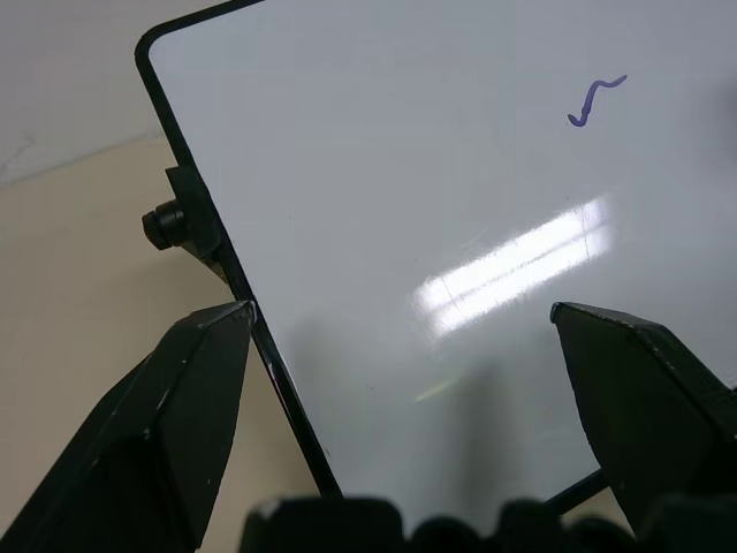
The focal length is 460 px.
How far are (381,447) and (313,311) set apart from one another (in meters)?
0.04

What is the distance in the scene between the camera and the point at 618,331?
0.263 feet

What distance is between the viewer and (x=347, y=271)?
133mm

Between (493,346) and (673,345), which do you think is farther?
(493,346)

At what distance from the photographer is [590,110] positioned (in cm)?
15.2

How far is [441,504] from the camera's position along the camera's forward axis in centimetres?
11.5

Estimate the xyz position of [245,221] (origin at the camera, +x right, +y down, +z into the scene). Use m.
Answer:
(-0.036, -0.016, 0.137)

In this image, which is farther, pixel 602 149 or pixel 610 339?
pixel 602 149

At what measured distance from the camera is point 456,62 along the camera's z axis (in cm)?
15.4

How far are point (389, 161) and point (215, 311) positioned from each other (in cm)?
7.8

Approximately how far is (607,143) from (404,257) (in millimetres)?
79

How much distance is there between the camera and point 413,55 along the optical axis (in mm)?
154

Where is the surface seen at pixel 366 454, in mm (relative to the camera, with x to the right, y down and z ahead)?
(0, 46, 118)

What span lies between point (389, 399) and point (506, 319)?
0.04 meters

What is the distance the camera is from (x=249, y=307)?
0.339 ft

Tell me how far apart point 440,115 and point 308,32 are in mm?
54

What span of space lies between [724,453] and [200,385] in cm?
7.5

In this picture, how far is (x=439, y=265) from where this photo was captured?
0.14 meters

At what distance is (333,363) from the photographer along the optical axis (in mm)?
125

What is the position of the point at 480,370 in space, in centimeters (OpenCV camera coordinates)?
(3.1, 2.6, 12.5)
